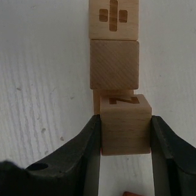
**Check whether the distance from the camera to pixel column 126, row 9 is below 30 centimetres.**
yes

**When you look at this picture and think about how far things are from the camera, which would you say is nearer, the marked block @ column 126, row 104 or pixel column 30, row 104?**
marked block @ column 126, row 104

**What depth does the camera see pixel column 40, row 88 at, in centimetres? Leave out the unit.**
19

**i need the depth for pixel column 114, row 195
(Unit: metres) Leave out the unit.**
0.20

